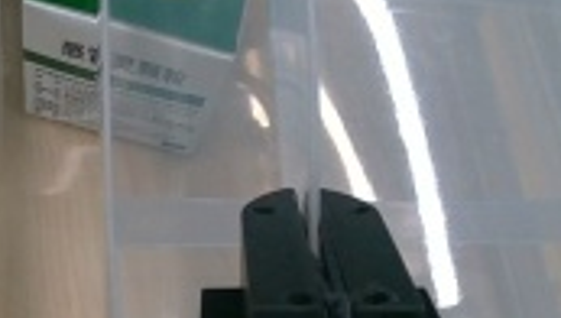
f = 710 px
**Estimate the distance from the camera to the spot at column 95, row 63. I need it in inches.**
~10.4 inches

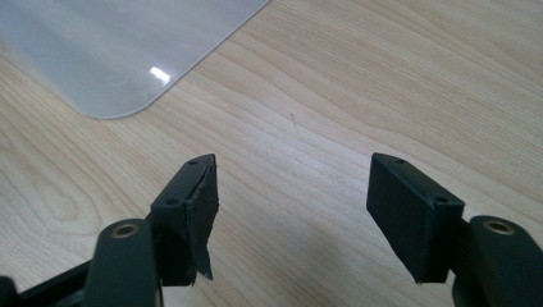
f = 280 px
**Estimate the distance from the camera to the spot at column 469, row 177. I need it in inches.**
~5.6 inches

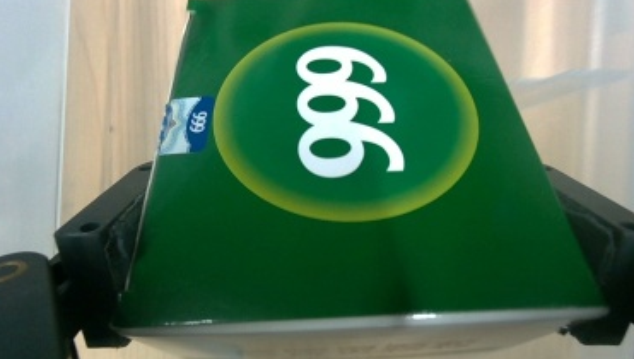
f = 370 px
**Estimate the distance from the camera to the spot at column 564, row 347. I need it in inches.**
~7.1 inches

